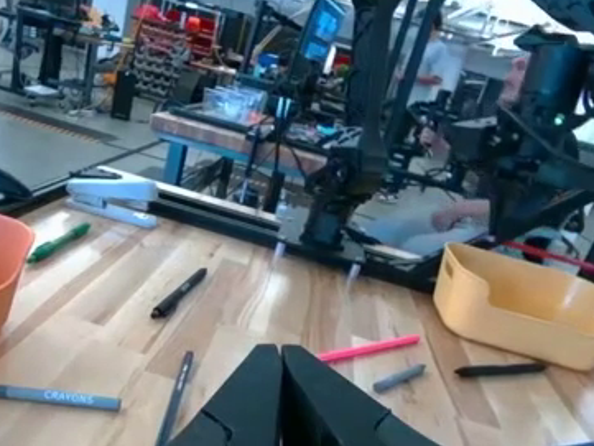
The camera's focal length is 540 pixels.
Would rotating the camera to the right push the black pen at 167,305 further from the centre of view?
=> yes
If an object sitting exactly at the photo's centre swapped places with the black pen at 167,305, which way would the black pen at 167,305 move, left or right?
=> right
